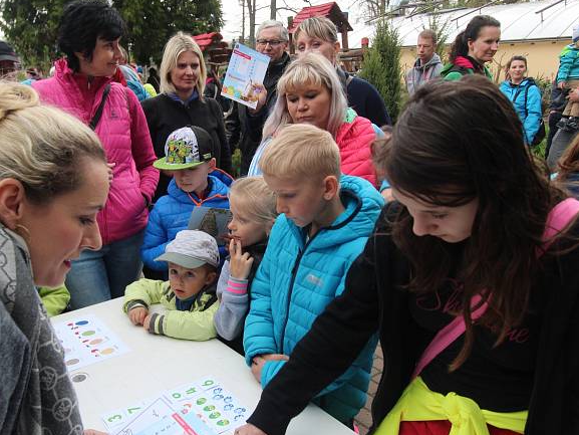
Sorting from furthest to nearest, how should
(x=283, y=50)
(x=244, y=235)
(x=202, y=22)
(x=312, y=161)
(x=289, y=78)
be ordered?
(x=202, y=22) → (x=283, y=50) → (x=289, y=78) → (x=244, y=235) → (x=312, y=161)

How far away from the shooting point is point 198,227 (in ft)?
7.93

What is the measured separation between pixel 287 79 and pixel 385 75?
7079 mm

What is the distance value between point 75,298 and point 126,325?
679 mm

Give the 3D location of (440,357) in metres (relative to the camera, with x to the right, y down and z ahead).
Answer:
(0.40, 0.37, 1.35)

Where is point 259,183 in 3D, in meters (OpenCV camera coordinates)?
(-0.13, -0.15, 2.13)

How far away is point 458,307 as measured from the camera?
1.26 m

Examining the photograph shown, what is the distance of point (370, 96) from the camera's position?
3.28 metres

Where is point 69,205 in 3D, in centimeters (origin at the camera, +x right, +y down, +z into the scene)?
(-43, -2, 96)

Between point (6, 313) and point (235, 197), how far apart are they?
1.43m

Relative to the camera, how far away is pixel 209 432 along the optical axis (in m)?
1.37

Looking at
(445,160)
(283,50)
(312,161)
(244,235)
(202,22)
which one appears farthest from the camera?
(202,22)

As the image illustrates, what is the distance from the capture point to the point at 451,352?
1.31 m

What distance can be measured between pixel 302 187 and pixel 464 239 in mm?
618

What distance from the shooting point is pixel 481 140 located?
1.00 metres

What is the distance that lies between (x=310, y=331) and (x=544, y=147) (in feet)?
27.1

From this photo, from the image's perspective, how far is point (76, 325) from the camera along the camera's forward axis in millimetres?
2011

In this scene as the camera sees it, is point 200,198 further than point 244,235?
Yes

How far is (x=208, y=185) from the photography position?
113 inches

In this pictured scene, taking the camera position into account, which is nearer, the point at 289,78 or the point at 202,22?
the point at 289,78

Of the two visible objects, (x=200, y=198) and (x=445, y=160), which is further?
(x=200, y=198)

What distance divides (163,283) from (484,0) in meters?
22.0

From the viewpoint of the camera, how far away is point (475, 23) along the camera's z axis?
4.21 meters
